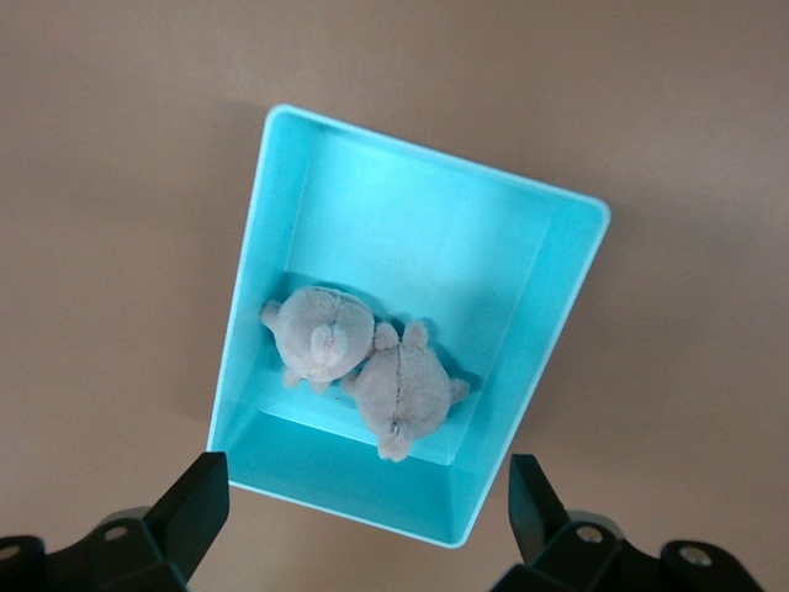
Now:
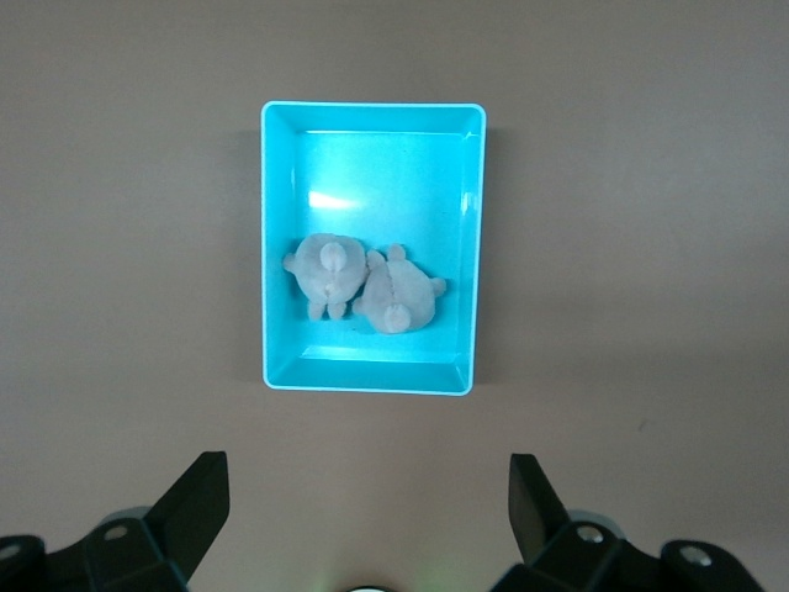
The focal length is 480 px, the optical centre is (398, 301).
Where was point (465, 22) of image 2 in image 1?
[618, 31]
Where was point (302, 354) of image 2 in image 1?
[267, 409]
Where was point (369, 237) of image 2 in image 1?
[386, 296]
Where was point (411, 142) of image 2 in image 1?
[479, 188]
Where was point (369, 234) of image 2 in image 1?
[387, 293]
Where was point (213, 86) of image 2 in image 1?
[210, 23]
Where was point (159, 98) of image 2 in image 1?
[125, 16]
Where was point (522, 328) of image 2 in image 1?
[544, 451]
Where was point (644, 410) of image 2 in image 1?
hidden
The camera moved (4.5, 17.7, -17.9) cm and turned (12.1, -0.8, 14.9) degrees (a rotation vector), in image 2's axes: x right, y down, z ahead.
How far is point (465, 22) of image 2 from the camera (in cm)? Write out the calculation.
Match in image 1: (618, 31)
Lens distortion: small
With the camera's turn undone = (618, 31) rotated by (-12.1, 0.8, -14.9) degrees = (547, 108)
Disparity in y = 108 − 22 = 86 px
Pixels from centre = 108 − 301 = -193 px
Depth = (focal length × move down − pixels from centre × move ahead) ÷ disparity = (480 × 17.7 − (-193) × (-17.9)) ÷ 86 = (8496 − 3454.7) ÷ 86 = 5041.3 ÷ 86 = 58.6 cm
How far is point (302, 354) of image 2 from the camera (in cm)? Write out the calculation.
Match in image 1: (267, 409)
Lens distortion: small
With the camera's turn undone = (267, 409) rotated by (-12.1, 0.8, -14.9) degrees = (312, 554)
Disparity in y = 554 − 354 = 200 px
Pixels from centre = 554 − 301 = 253 px
Depth = (focal length × move down − pixels from centre × move ahead) ÷ disparity = (480 × 17.7 − 253 × (-17.9)) ÷ 200 = (8496 − (-4528.7)) ÷ 200 = 13024.7 ÷ 200 = 65.1 cm
